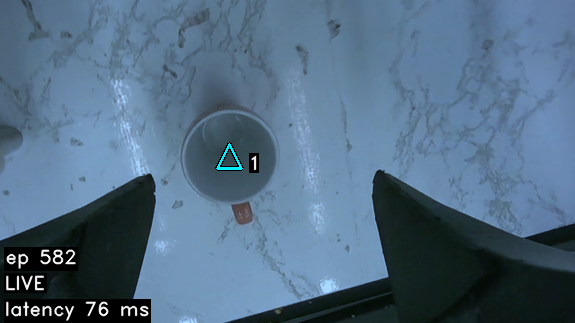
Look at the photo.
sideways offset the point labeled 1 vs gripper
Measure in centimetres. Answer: 3.1 cm left
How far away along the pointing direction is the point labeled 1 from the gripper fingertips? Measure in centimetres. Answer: 12.1 cm
